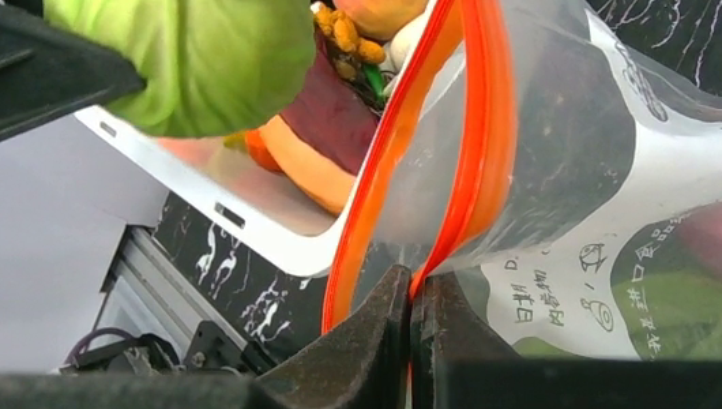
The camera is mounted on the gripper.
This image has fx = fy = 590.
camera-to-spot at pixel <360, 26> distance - 0.478m
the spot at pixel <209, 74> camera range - 0.231m
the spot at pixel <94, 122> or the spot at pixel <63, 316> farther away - the spot at pixel <63, 316>
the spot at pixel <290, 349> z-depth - 0.550m
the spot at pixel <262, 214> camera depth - 0.371m
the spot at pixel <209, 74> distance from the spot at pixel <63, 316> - 0.654m
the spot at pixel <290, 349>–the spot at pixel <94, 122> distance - 0.266m
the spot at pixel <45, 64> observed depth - 0.226m
